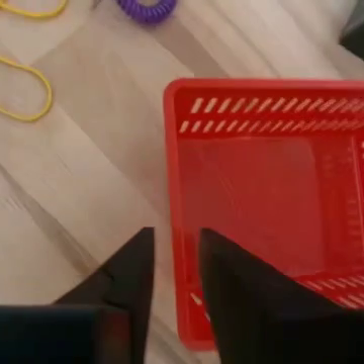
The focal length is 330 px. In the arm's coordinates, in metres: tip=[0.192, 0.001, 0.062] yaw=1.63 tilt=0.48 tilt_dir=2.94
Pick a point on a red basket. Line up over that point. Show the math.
Red basket: at (286, 90)
Where the gripper would land: (151, 232)
Offset right in the picture ≈ 0.056 m
Offset up in the picture ≈ 0.067 m
Picture right, in the arm's axes = (cos(yaw), sin(yaw)) = (cos(1.63), sin(1.63)) = (-0.059, 0.998)
Picture up, in the arm's axes = (-sin(yaw), cos(yaw)) = (-0.998, -0.059)
Move = offset right × picture right + offset up × picture up = 0.056 × (-0.059, 0.998) + 0.067 × (-0.998, -0.059) = (-0.070, 0.052) m
Goal = tip + move = (0.192, 0.001) + (-0.070, 0.052) = (0.122, 0.053) m
Distance to move = √((-0.070)² + 0.052²) = 0.087 m
Lined up already (within 0.02 m)? 0.087 ≥ 0.02, so no
